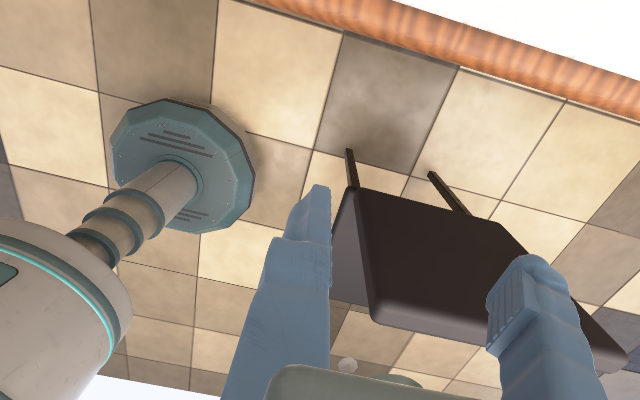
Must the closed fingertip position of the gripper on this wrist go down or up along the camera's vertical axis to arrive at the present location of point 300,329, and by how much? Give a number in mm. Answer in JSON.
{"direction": "down", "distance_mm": 22}

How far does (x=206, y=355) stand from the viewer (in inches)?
71.08

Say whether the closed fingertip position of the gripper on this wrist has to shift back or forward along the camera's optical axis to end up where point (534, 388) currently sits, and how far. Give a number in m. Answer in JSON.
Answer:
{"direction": "back", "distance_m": 0.070}

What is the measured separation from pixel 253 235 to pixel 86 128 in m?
0.80

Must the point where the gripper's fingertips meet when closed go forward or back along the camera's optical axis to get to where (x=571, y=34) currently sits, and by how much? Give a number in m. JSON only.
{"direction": "forward", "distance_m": 0.100}

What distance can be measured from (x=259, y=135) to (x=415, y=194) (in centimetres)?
70.2

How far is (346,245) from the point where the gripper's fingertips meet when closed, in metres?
0.66

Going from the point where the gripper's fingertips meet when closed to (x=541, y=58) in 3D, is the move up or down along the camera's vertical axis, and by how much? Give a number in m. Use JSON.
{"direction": "up", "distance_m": 0.145}

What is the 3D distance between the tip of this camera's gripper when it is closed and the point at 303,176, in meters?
1.05

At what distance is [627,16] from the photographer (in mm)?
243

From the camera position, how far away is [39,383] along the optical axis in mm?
370

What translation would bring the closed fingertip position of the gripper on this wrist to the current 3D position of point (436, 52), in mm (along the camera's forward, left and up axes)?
(129, -114, 155)

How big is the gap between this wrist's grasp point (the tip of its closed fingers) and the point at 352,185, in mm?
665

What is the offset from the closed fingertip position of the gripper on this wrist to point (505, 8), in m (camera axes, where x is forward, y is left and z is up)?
(0.093, -0.159, 0.174)

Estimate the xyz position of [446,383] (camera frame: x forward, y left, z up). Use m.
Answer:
(1.852, -0.836, -1.213)

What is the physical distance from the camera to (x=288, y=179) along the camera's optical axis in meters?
1.20

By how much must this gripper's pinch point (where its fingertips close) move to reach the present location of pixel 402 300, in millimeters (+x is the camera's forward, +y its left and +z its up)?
(237, -112, -132)

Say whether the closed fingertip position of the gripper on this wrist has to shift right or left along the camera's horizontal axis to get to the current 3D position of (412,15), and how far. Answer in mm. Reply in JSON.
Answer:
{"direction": "right", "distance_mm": 83}

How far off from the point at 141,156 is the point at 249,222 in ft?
1.70

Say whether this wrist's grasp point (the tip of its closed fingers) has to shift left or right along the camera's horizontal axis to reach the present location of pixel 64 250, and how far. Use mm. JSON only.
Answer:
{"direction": "left", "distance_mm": 419}
